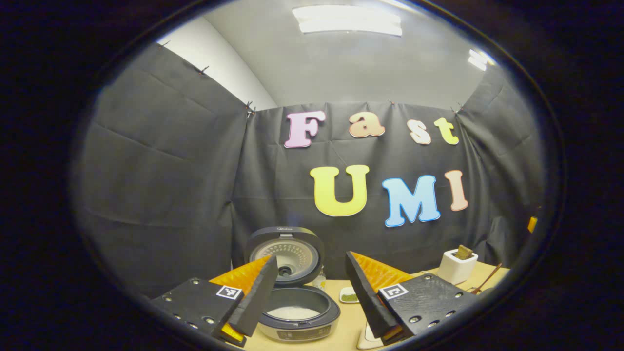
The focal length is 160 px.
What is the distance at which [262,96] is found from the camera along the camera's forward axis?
250.6cm

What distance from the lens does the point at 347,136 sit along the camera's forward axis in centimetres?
106.0

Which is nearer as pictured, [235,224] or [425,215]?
[425,215]

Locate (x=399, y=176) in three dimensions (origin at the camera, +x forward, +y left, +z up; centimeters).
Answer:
(86.2, -54.2, 0.1)

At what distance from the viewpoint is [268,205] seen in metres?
0.939

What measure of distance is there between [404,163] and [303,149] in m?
0.701

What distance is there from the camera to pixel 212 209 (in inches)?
31.50

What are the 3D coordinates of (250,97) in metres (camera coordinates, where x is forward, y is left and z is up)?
(2.120, 1.004, 1.480)

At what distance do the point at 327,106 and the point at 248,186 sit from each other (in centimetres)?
100.1

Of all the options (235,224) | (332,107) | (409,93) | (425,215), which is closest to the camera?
(425,215)

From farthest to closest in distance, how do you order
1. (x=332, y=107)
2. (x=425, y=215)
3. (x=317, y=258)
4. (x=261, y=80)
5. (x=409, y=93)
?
(x=261, y=80)
(x=409, y=93)
(x=332, y=107)
(x=425, y=215)
(x=317, y=258)

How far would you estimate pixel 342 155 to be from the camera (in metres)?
1.002

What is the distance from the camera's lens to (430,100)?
1.982 metres

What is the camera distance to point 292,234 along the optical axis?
410mm

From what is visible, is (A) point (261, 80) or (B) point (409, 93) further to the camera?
(A) point (261, 80)

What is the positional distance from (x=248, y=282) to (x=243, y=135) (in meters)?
1.374

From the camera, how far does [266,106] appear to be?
266.8cm

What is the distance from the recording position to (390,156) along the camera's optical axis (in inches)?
36.51

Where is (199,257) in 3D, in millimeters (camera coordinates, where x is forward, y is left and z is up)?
(589, 632, -511)

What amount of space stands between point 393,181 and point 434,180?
31.4 cm

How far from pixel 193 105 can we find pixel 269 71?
239.2cm

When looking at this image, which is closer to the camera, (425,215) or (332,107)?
(425,215)

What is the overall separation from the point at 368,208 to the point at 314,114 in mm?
925
